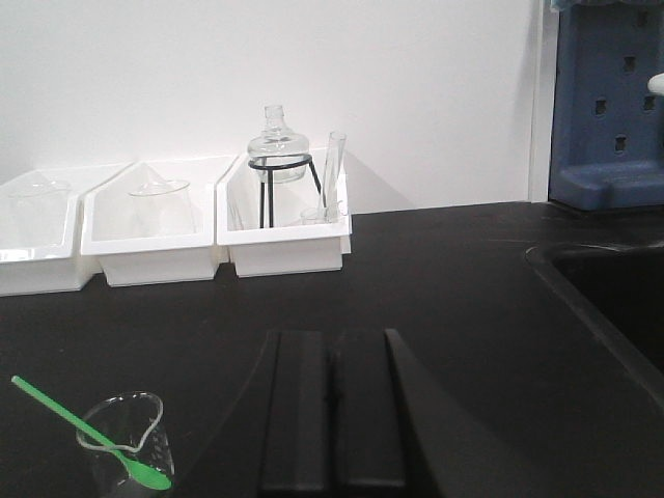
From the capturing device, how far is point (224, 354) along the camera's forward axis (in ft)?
1.506

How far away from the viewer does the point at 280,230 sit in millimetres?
574

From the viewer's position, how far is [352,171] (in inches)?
30.81

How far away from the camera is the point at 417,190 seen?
2.597 feet

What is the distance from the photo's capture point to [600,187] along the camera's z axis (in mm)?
681

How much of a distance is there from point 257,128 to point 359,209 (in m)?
0.197

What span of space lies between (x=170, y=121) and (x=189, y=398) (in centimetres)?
47.5

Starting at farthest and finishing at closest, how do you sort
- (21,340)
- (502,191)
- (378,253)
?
(502,191), (378,253), (21,340)

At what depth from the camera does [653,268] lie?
564 millimetres

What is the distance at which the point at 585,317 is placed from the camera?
1.573 ft

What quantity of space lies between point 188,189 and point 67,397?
29.8 centimetres

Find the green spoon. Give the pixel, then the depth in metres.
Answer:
(86, 429), 0.298 metres

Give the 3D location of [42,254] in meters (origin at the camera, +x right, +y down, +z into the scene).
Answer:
(-0.318, 0.027, 0.580)

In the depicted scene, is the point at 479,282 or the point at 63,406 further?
the point at 479,282

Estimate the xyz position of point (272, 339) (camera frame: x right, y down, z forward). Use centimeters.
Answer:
(-1.1, 2.3, 10.7)

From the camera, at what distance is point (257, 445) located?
7.6 cm

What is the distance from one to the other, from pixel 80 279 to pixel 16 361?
154mm

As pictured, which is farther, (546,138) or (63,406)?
(546,138)
